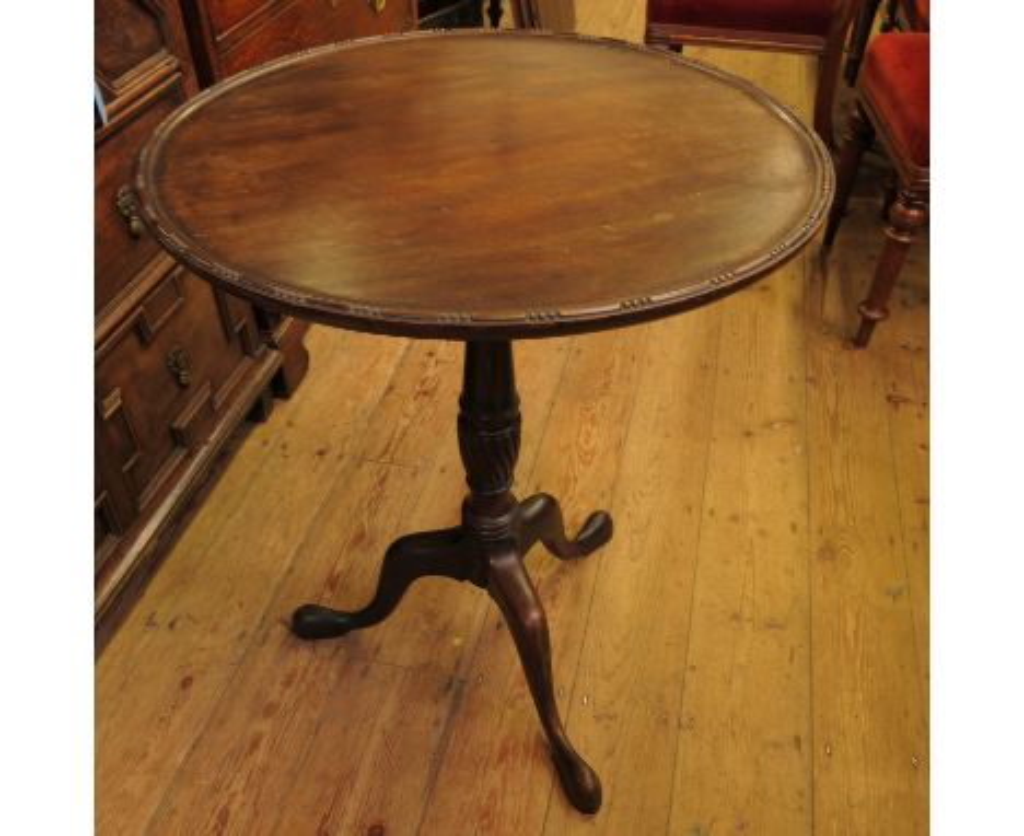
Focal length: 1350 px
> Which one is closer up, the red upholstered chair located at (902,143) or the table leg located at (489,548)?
the table leg
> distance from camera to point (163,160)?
roughly 155 cm
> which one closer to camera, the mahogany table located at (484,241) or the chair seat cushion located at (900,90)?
the mahogany table
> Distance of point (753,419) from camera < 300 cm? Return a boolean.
true
